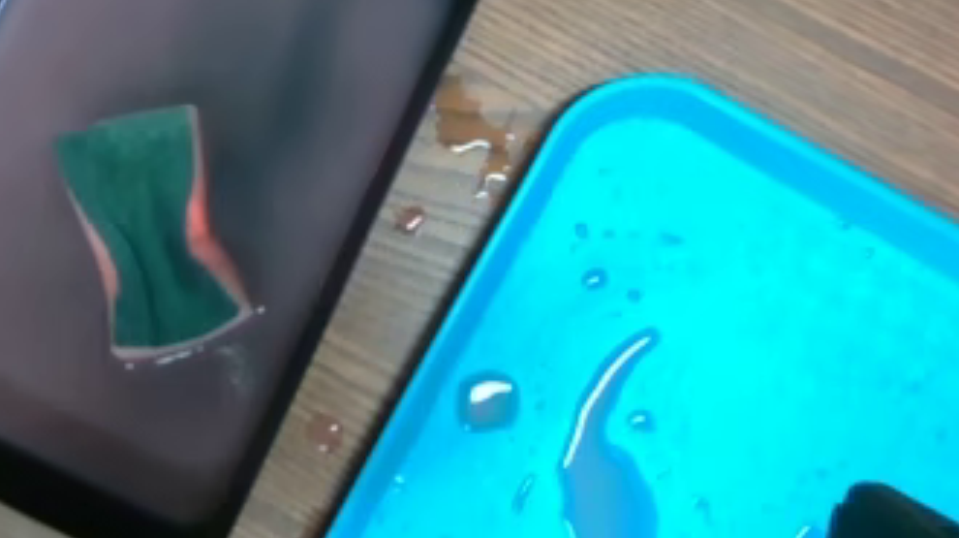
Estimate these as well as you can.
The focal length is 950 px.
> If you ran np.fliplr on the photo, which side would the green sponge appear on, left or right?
right
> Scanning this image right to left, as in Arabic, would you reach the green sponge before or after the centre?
after
